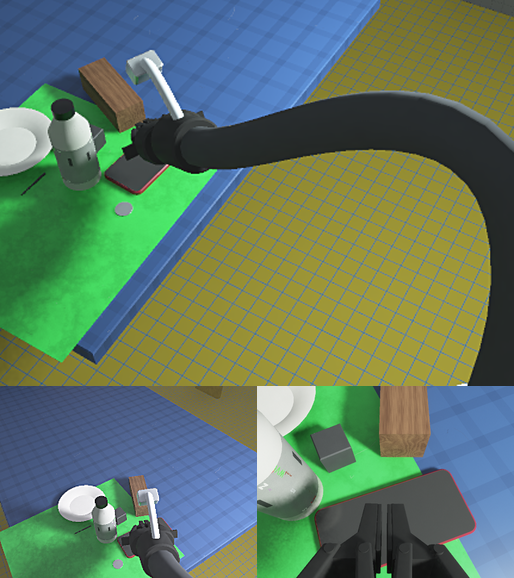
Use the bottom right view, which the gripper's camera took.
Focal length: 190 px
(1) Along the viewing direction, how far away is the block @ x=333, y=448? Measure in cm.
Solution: Approximately 18.4 cm.
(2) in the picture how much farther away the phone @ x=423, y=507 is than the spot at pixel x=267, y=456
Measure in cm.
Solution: Approximately 7.6 cm.
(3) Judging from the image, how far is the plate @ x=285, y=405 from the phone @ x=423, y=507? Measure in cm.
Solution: Approximately 20.8 cm.
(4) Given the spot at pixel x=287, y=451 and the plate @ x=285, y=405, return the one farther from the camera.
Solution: The plate @ x=285, y=405.
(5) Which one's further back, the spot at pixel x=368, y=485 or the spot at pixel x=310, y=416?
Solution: The spot at pixel x=310, y=416.
